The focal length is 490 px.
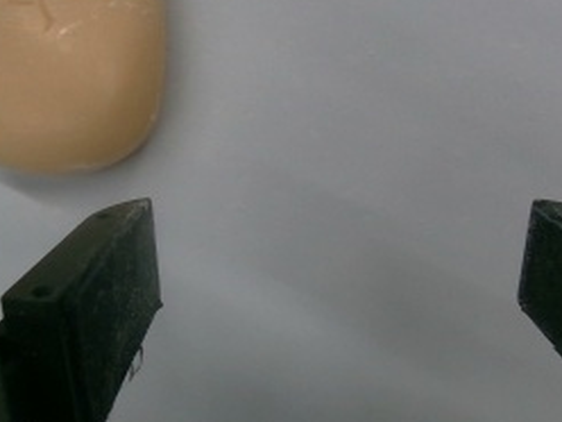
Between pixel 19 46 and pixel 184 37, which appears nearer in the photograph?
pixel 19 46

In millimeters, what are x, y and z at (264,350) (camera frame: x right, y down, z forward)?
(-4, 36, 128)

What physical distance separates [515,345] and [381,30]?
3.72 inches

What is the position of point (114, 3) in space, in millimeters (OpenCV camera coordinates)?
(-41, -51, 122)

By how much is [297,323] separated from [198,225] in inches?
1.47

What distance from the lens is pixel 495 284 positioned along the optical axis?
0.13 meters

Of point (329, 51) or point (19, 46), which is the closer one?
point (19, 46)

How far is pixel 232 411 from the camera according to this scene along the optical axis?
0.13 metres

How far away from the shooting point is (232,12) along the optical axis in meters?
0.14

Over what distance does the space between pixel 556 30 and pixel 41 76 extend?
0.14m

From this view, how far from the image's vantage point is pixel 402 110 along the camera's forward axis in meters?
0.14

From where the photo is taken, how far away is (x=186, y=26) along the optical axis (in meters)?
0.14

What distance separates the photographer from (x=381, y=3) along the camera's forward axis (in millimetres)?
143

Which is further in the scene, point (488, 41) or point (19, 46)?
point (488, 41)

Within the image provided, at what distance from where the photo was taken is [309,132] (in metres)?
0.14

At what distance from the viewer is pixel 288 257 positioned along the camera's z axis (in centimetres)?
13.2

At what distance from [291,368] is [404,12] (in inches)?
4.15
